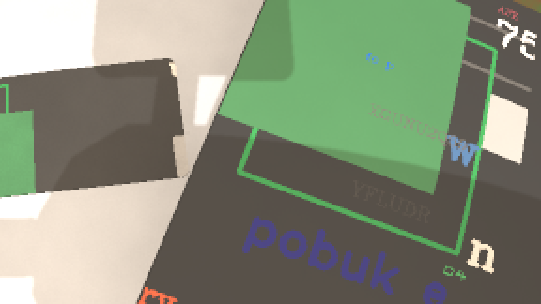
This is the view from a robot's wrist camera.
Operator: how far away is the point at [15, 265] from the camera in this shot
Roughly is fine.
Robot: 21cm from the camera.
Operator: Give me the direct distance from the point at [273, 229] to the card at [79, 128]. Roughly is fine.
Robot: Estimated: 9cm.
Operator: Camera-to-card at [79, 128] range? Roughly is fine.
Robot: 24cm.
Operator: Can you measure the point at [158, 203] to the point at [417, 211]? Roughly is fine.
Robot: Just about 10cm.
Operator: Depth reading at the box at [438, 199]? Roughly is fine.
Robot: About 22cm.
